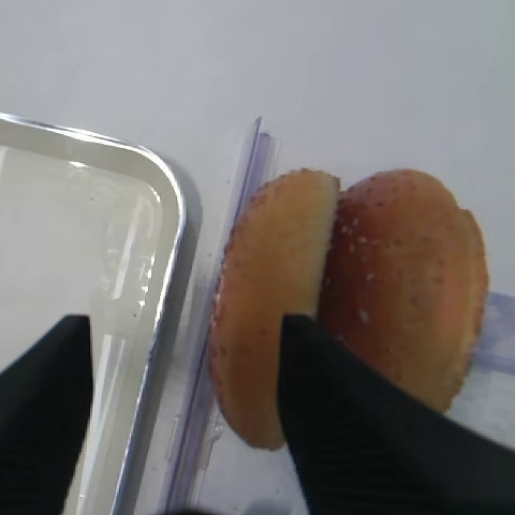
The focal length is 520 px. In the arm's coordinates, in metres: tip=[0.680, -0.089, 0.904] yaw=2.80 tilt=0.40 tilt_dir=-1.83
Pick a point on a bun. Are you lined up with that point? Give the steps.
Bun: pixel (280, 292)
Where the gripper would land: (192, 300)
Offset right in the picture: about 0.024 m
Offset up in the picture: about 0.012 m
Picture right, in the arm's axes = (cos(yaw), sin(yaw)) = (cos(2.80), sin(2.80)) = (-0.942, 0.335)
Picture up, in the arm's axes = (-sin(yaw), cos(yaw)) = (-0.335, -0.942)
Move = offset right * picture right + offset up * picture up = 0.024 * (-0.942, 0.335) + 0.012 * (-0.335, -0.942) = (-0.027, -0.003) m
Target = tip + move = (0.680, -0.089) + (-0.027, -0.003) = (0.653, -0.092) m
Distance to move = sqrt((-0.027)^2 + (-0.003)^2) = 0.027 m
Lined up (within 0.02 m)? 0.027 >= 0.02, so no
